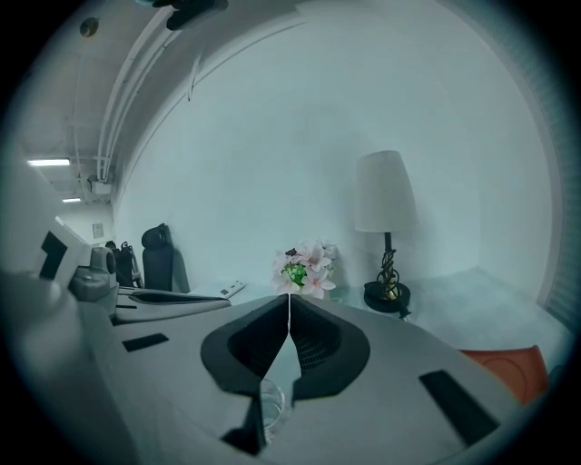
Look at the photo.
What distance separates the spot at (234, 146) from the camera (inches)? 19.9
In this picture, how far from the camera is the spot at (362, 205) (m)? 0.291
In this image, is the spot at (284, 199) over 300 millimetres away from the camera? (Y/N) Y.
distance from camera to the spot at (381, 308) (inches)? 11.0
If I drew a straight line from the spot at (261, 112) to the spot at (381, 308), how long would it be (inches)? 30.3
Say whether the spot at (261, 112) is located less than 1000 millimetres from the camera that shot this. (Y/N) Y.
